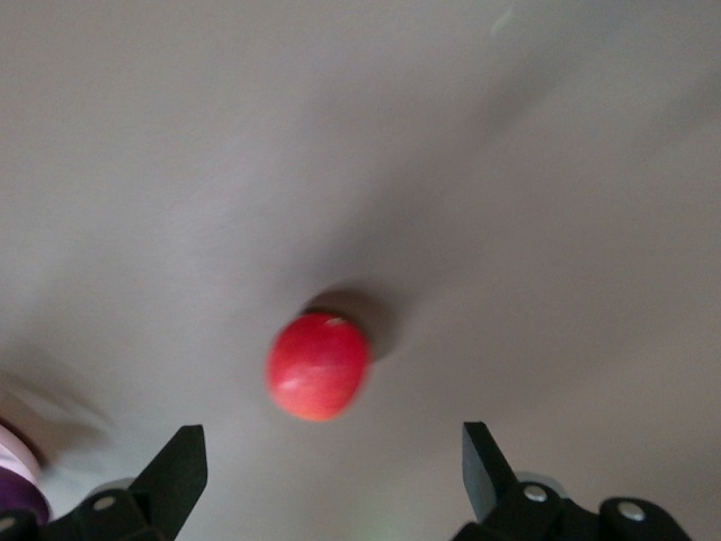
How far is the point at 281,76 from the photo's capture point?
0.257m

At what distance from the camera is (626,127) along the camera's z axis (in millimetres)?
237

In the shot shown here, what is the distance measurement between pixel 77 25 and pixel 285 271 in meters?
0.201

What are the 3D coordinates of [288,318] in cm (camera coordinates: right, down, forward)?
(-6.0, 3.7, 35.2)

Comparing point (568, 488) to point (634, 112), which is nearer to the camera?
point (634, 112)

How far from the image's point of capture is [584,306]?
0.298 m

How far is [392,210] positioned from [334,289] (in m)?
0.079

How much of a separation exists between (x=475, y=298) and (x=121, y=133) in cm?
27.2

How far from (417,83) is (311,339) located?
174 millimetres

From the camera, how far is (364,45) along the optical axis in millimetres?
241

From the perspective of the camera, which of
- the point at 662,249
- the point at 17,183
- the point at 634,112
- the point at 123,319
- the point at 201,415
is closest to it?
the point at 634,112

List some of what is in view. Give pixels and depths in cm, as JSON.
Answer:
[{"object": "apple", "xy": [317, 367], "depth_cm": 29.1}]

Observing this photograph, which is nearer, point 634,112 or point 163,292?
point 634,112

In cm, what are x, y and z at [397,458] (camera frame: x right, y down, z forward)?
(3.3, 17.9, 41.9)

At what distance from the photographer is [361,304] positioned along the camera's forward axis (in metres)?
0.331

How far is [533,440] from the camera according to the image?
1.219 ft

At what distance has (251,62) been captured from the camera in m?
0.256

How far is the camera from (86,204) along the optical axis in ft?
1.093
